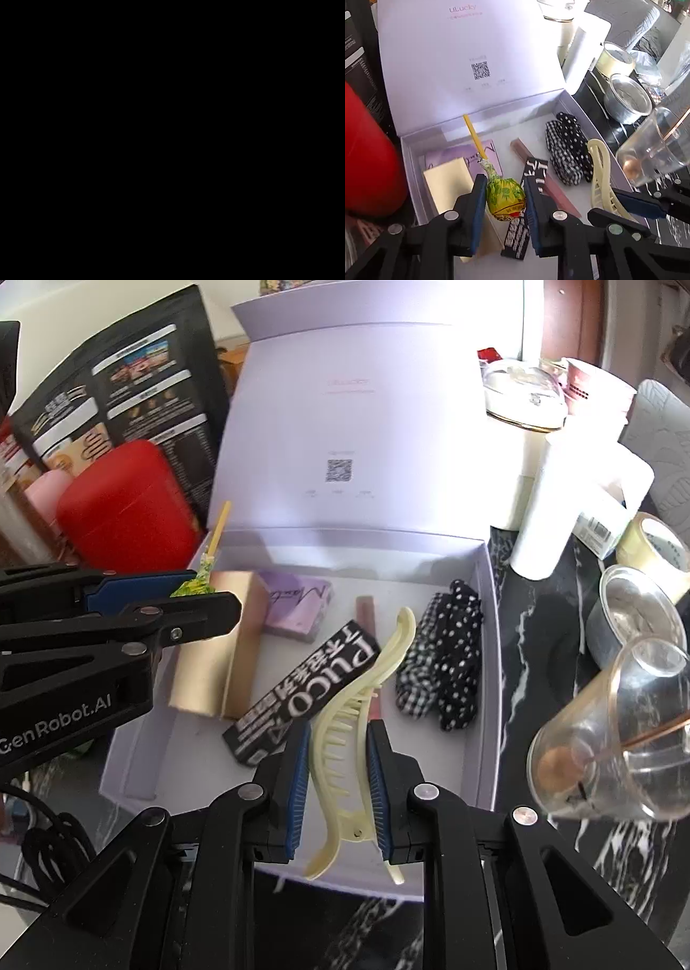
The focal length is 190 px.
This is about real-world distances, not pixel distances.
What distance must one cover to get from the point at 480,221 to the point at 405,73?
0.176 m

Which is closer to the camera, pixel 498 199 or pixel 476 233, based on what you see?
pixel 476 233

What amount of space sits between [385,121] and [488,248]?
0.220 m

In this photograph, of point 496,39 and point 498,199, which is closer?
point 498,199

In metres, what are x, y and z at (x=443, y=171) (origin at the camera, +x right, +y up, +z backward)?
(-0.071, -0.031, -0.168)

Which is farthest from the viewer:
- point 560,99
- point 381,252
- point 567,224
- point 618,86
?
point 618,86

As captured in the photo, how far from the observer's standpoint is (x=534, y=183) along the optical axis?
11.1cm

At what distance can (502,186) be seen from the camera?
111 millimetres

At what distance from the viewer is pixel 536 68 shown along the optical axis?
8.95 inches

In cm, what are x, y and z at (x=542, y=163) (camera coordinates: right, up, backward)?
(2.9, -2.7, -21.4)

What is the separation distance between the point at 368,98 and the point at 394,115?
0.056 meters

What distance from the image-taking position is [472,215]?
0.267 feet

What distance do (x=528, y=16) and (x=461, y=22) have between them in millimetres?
93

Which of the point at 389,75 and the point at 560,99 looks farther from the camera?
the point at 560,99

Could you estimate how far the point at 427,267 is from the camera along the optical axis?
1.88 inches

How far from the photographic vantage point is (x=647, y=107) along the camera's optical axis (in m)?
0.285

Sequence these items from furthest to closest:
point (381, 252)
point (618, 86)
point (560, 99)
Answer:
point (618, 86) → point (560, 99) → point (381, 252)

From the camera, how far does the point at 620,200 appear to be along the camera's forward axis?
13.7 cm

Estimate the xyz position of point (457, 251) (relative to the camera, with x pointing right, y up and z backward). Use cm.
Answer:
(-2.5, -4.9, -6.7)

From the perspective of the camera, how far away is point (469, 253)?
6.8 cm

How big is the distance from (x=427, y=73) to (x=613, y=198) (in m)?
0.221

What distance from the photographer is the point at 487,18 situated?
0.197 meters

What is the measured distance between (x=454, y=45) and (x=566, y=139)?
0.588 feet
